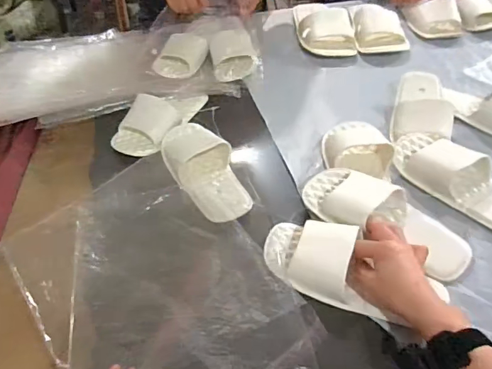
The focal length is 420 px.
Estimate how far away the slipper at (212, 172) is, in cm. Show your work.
Edge pixels: (183, 123), (232, 221)
Actual size parallel to the image plane ≈ 18.1 cm
Apparent size = √((232 - 183)² + (221 - 123)²) = 110 px
Depth = focal length × actual size / apparent size = 420 × 18.1 / 110 = 69.1 cm
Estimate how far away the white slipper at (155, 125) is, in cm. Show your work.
Edge pixels: (139, 157), (204, 95)
Actual size parallel to the image plane ≈ 16.9 cm
Apparent size = √((204 - 139)² + (157 - 95)²) = 90 px
Depth = focal length × actual size / apparent size = 420 × 16.9 / 90 = 78.9 cm
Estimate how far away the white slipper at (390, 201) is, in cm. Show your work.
Edge pixels: (308, 179), (470, 264)
Actual size parallel to the image plane ≈ 26.0 cm
Apparent size = √((470 - 308)² + (264 - 179)²) = 183 px
Depth = focal length × actual size / apparent size = 420 × 26.0 / 183 = 59.7 cm
